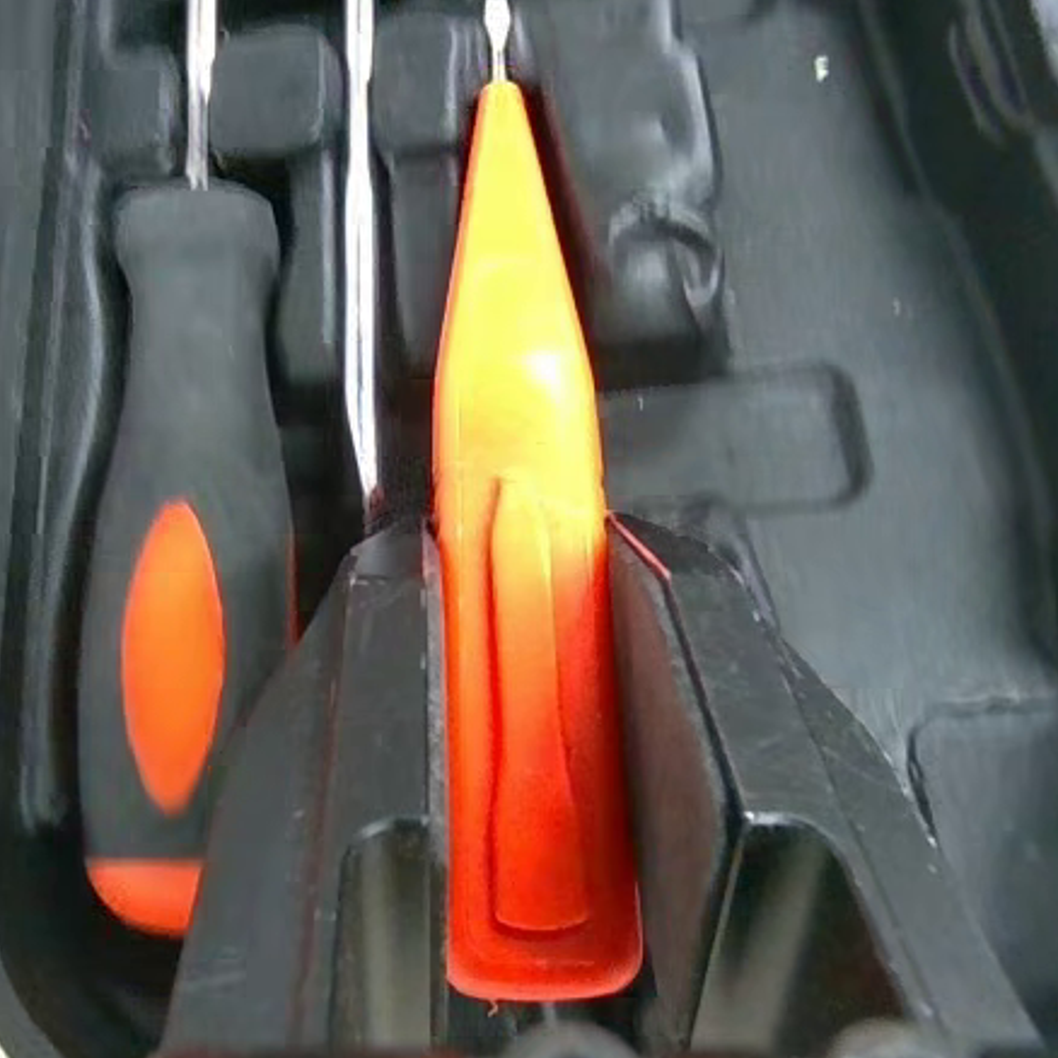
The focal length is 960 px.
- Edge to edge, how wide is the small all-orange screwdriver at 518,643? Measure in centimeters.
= 1.6
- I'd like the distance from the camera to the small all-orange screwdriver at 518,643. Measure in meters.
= 0.084
